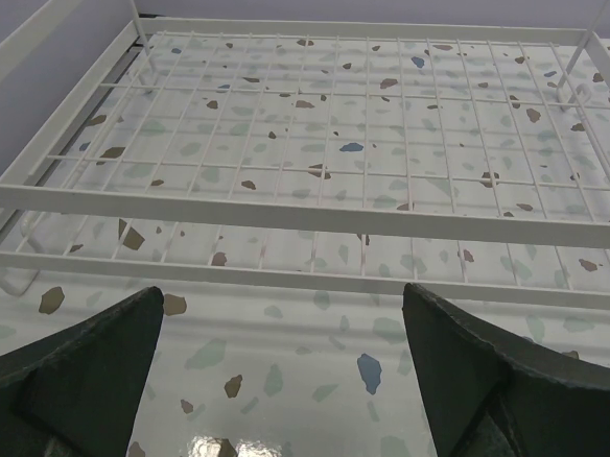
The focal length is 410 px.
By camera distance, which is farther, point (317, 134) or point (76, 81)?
point (76, 81)

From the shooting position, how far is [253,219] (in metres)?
0.191

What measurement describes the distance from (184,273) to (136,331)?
12.2 cm

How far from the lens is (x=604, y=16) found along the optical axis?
17.18 inches

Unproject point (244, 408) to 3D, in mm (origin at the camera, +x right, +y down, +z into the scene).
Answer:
(-31, 93, 209)

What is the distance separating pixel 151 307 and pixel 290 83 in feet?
1.009

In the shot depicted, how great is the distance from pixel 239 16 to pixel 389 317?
0.423 m

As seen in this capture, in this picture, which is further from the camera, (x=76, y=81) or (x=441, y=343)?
(x=76, y=81)

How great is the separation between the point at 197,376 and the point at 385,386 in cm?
10.1

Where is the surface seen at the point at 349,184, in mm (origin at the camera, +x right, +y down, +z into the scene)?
(34, -34, 309)

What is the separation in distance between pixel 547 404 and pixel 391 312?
181mm

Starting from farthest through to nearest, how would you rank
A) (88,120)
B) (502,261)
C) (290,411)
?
1. (88,120)
2. (502,261)
3. (290,411)

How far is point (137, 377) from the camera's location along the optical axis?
126 mm

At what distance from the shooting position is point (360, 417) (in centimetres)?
20.5

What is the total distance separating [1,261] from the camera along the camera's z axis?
9.09 inches

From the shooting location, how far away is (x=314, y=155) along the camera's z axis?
329mm

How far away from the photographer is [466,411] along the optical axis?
9.4cm

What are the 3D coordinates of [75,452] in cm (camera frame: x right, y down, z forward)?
(-5.2, 5.1, 9.2)

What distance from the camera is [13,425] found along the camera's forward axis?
0.072 meters

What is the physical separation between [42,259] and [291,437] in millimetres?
170

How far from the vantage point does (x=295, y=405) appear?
0.209 m

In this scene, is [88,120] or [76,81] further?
[76,81]

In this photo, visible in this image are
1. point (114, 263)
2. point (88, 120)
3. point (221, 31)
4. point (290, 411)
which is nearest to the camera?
point (290, 411)
